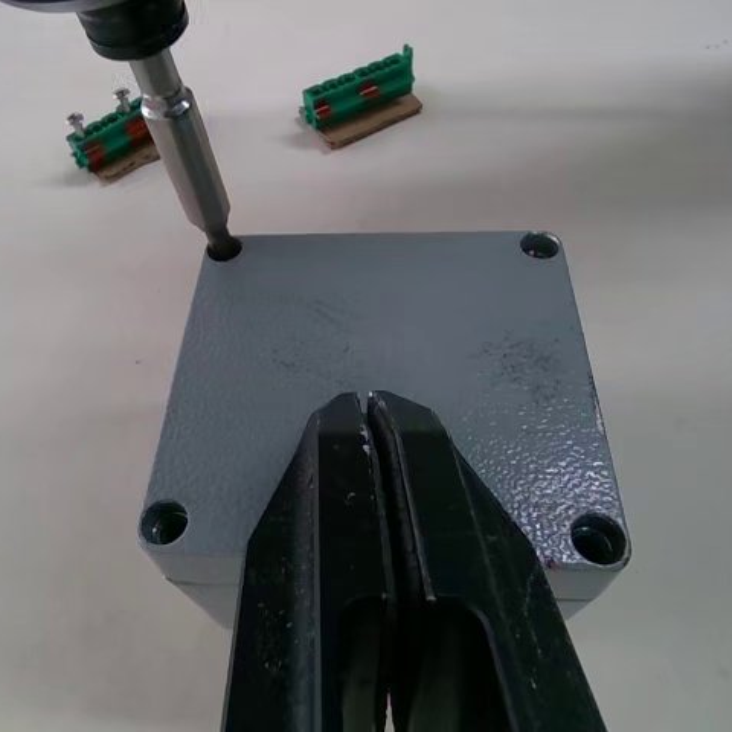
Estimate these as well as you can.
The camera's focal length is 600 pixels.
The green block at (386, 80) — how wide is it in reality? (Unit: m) approx. 0.015 m
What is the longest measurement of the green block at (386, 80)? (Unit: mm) approx. 47 mm
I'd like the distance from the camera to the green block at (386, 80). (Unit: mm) approx. 236 mm
